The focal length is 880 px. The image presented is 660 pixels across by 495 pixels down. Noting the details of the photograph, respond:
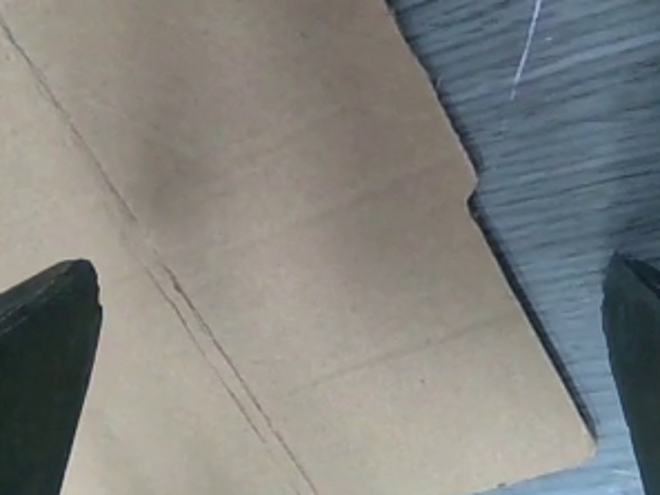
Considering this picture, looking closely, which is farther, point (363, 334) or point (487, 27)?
point (363, 334)

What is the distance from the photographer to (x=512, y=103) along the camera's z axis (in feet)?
0.459

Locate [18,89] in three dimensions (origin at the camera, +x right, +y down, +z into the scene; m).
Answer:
(-0.059, -0.030, 0.166)

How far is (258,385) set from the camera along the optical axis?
186 mm

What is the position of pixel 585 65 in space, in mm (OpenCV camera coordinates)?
(40, -29, 133)

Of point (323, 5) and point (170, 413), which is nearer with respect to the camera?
point (323, 5)

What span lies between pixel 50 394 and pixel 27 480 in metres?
0.013

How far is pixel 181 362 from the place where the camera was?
18.9 cm

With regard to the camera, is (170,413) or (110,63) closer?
(110,63)

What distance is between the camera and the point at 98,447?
0.689 ft

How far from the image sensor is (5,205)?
0.181m

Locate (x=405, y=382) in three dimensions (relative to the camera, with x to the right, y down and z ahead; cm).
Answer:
(1.5, 2.6, 17.4)

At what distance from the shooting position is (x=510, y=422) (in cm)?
17.1

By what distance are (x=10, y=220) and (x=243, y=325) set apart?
0.176 ft

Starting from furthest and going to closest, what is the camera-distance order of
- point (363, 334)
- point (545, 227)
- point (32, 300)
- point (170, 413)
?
1. point (170, 413)
2. point (363, 334)
3. point (545, 227)
4. point (32, 300)

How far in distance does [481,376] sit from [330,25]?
72 mm

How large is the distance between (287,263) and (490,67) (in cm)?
5.5

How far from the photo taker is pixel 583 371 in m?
0.162

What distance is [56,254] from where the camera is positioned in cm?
18.4

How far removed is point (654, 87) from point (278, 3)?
0.062 metres

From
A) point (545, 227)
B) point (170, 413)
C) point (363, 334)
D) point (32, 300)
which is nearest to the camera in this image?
point (32, 300)

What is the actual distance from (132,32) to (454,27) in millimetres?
57

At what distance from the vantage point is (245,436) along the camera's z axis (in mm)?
194
